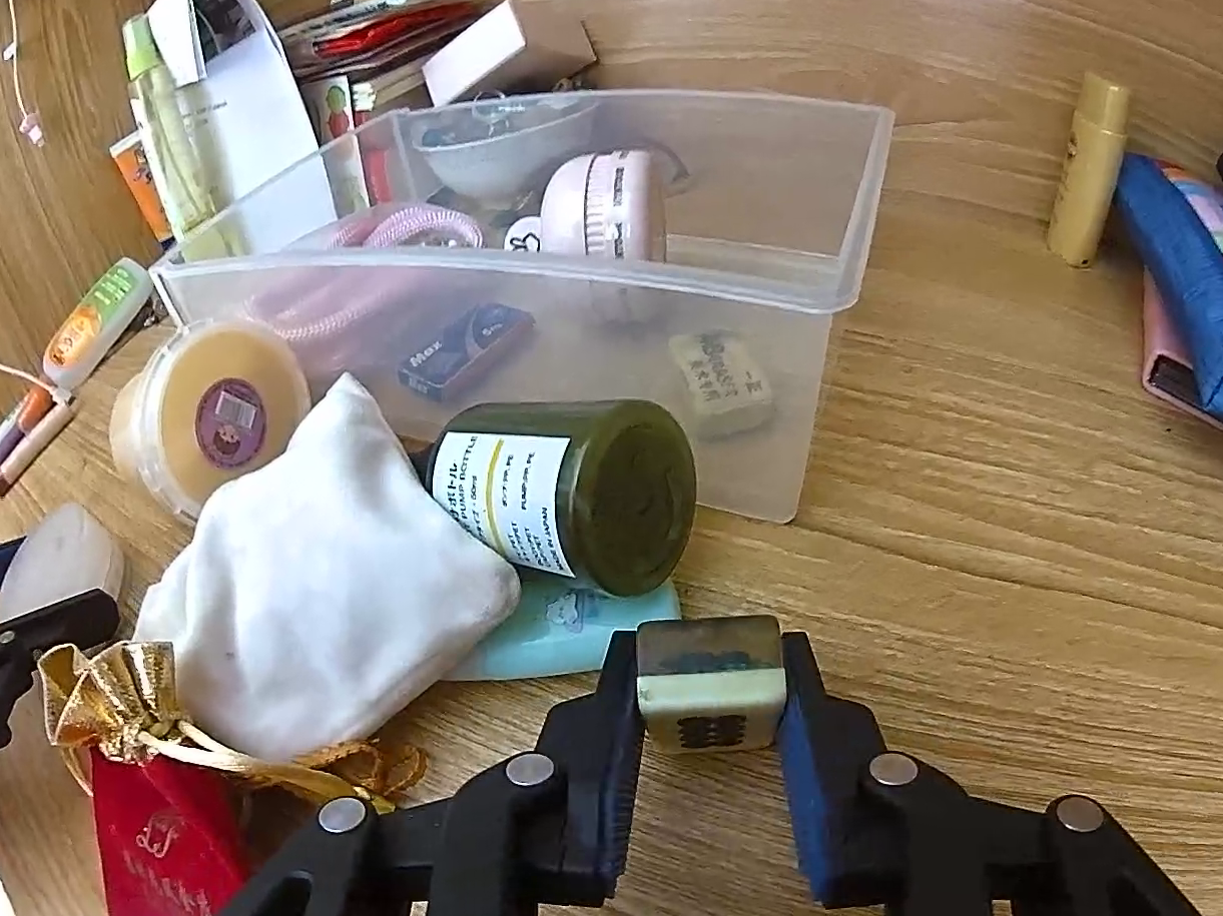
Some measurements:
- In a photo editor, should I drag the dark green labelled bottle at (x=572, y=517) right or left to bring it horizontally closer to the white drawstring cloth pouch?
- Left.
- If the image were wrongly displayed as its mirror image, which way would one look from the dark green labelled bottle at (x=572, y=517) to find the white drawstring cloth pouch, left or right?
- Right.
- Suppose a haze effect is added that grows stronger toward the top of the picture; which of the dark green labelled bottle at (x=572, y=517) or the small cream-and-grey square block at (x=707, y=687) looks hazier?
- The dark green labelled bottle.
